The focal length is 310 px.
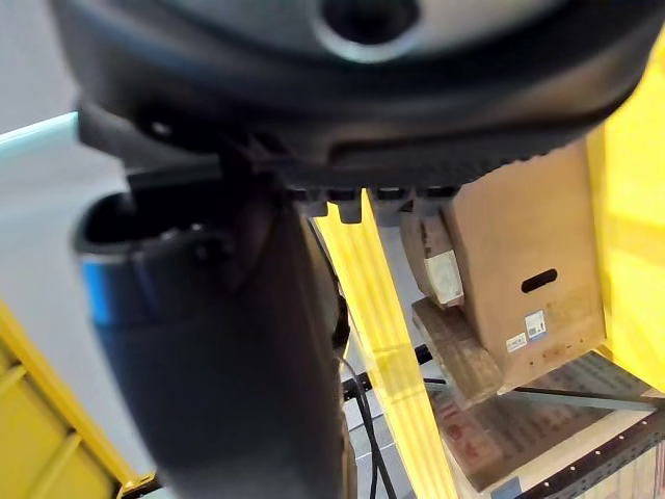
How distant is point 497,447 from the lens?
0.67 m

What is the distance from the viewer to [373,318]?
0.31 m

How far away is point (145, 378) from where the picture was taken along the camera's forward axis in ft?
0.17

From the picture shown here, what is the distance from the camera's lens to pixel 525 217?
21.36 inches

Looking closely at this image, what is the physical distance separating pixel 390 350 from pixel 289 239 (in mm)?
291

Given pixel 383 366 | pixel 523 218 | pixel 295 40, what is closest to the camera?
pixel 295 40

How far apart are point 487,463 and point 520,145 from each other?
782mm

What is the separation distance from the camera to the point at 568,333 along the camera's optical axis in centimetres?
66.3

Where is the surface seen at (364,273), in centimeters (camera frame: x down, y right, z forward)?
(1.6, 2.2, 29.1)

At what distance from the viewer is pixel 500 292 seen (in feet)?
1.90

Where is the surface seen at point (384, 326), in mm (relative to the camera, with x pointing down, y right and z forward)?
(71, 45, 317)

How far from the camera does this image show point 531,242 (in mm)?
562

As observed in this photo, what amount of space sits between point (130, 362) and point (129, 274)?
1.5 centimetres

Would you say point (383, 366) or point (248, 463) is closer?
point (248, 463)

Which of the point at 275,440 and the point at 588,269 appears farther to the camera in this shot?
the point at 588,269

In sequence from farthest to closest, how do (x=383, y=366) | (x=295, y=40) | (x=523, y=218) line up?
(x=523, y=218)
(x=383, y=366)
(x=295, y=40)

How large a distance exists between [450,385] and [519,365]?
17.5cm

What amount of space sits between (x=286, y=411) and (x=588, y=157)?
68.2cm

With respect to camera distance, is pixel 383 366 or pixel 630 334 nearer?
pixel 383 366

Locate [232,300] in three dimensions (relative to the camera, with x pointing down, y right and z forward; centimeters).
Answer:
(0.7, -1.8, 5.1)

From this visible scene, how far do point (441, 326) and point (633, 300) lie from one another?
1.225 ft

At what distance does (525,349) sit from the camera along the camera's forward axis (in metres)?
0.64

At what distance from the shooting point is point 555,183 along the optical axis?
538 mm
